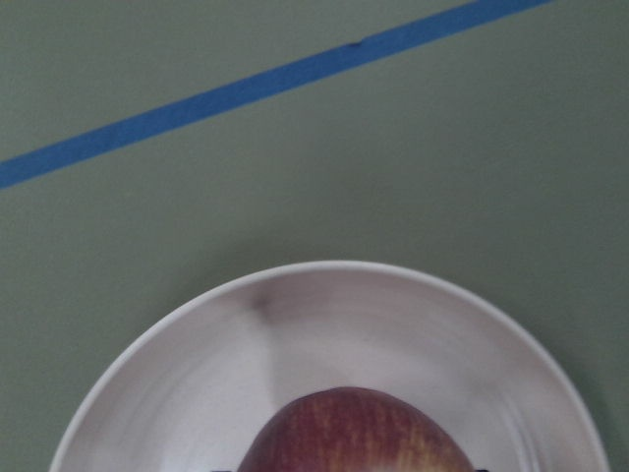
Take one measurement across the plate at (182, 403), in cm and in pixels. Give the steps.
Real span ~ 15.3 cm
Opposite edges: (111, 366), (557, 366)
Apparent span = 557 - 111 = 446 px
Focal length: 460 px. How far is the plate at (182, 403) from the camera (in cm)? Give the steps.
Depth = focal length * real span / apparent span = 460 * 15.3 / 446 = 15.8 cm
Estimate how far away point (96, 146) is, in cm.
17.9
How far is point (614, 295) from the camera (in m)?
0.184
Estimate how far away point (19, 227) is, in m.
0.178
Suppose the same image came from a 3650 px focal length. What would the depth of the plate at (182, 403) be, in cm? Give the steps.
Depth = focal length * real span / apparent span = 3650 * 15.3 / 446 = 125.2 cm
